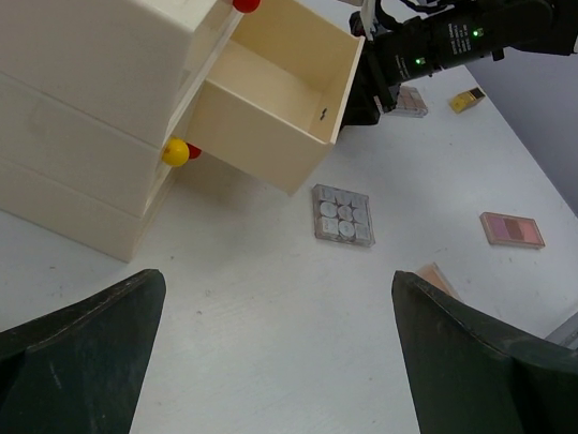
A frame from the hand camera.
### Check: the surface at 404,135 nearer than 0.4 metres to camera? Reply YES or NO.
NO

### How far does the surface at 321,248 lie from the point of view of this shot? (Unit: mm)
450

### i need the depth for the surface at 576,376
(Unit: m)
0.054

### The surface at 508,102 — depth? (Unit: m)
0.815

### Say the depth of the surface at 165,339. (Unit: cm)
33.9

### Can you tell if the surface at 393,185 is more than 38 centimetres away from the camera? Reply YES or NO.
YES

